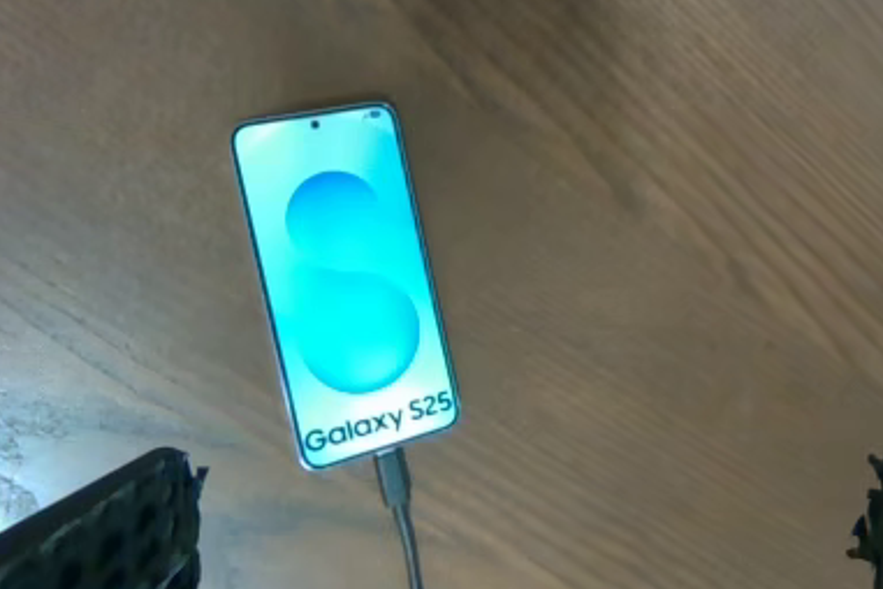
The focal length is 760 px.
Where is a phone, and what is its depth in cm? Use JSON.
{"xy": [323, 168], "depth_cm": 31.2}
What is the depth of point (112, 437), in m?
0.284
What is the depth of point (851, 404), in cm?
44.2
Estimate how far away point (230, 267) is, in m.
0.304
